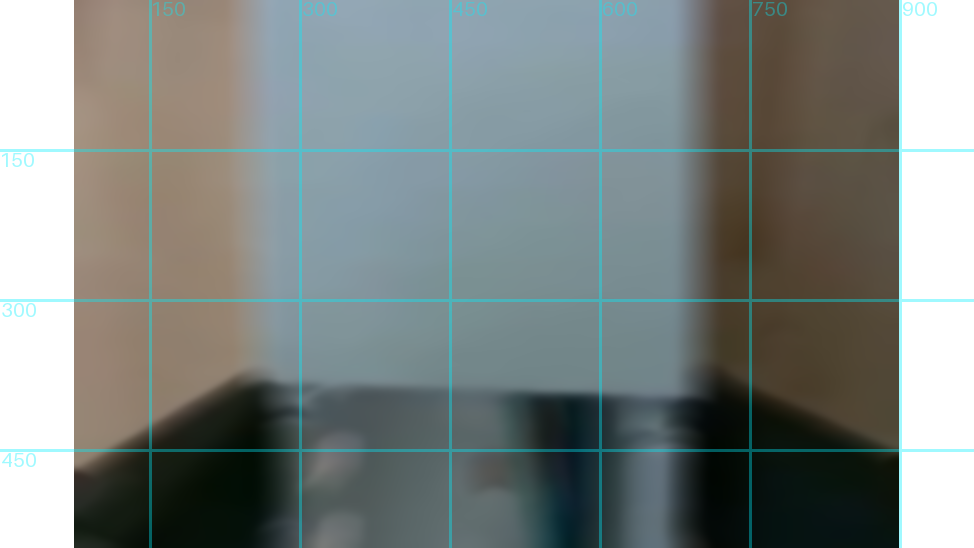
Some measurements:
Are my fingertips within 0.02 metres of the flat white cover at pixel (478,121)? Nope
